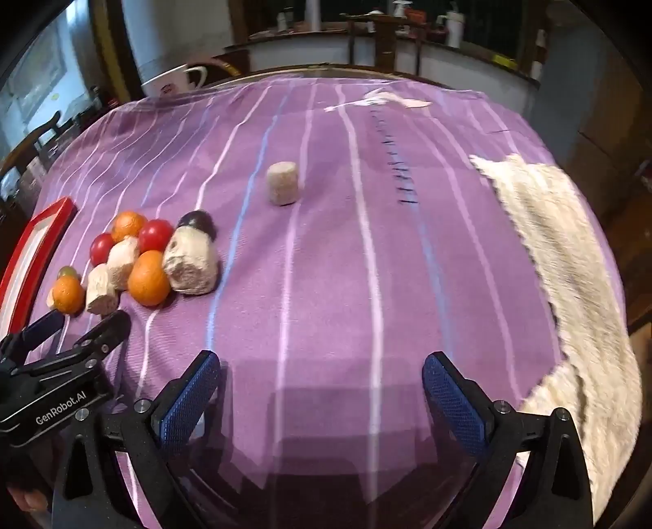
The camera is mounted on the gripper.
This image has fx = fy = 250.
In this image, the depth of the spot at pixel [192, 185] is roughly twenty centimetres.
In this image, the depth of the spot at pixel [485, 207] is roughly seventeen centimetres.
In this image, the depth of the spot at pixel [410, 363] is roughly twelve centimetres.
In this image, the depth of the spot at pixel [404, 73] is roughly fifty-seven centimetres.
